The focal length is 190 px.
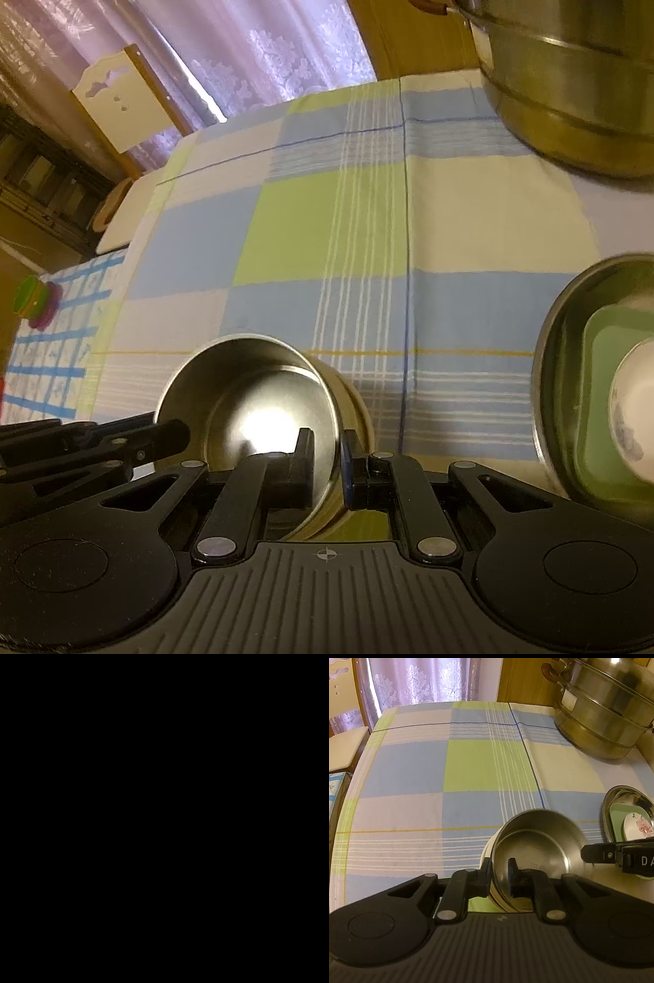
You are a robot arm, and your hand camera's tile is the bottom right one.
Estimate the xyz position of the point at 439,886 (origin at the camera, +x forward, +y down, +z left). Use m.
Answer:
(0.095, 0.036, 0.029)

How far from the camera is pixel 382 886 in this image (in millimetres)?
234

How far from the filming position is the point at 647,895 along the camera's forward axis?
25.5cm

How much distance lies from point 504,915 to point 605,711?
433 mm

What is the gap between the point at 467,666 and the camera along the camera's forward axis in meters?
0.96

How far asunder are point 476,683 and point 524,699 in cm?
86.8

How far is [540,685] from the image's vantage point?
45.0 centimetres

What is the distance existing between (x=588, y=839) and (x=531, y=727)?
0.32 m

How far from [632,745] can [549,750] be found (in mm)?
237

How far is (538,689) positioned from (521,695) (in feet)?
0.19

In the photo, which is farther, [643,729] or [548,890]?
[643,729]

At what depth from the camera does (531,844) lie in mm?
203

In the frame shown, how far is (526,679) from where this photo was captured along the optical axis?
1.419 ft

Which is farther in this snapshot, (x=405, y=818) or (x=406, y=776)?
(x=406, y=776)

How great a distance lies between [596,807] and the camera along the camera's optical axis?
0.34m

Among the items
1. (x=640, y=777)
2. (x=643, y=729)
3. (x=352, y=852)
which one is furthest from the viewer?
(x=640, y=777)

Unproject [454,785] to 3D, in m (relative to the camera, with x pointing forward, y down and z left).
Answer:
(0.332, -0.064, 0.068)

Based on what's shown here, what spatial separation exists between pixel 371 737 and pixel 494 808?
38.4cm

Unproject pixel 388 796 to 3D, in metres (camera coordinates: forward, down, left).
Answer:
(0.306, -0.043, 0.191)

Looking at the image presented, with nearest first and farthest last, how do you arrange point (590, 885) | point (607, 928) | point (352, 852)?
1. point (607, 928)
2. point (590, 885)
3. point (352, 852)

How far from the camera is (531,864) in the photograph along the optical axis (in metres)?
0.20

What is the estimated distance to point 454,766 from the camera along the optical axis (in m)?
0.35

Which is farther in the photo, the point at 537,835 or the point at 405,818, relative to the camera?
the point at 405,818
